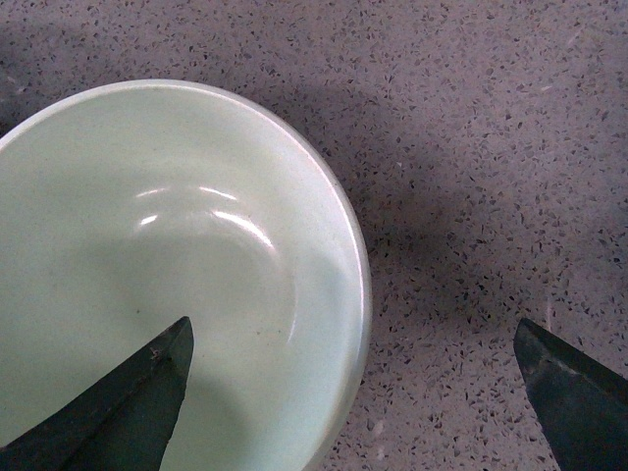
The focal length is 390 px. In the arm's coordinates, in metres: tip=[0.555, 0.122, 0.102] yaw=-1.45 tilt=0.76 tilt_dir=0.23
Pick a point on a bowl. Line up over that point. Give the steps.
Bowl: at (162, 200)
Where the gripper would land: (345, 327)
Gap right in the picture ≈ -0.071 m
Gap up in the picture ≈ 0.048 m
Picture right, in the arm's axes = (cos(yaw), sin(yaw)) = (cos(-1.45), sin(-1.45)) = (0.121, -0.993)
Picture up, in the arm's axes = (-sin(yaw), cos(yaw)) = (0.993, 0.121)
Move = gap right * picture right + gap up * picture up = -0.071 * (0.121, -0.993) + 0.048 * (0.993, 0.121) = (0.039, 0.076) m
Goal = tip + move = (0.555, 0.122) + (0.039, 0.076) = (0.594, 0.198) m
Distance to move = sqrt(0.039^2 + 0.076^2) = 0.085 m
Lined up already (within 0.02 m)? 0.085 >= 0.02, so no
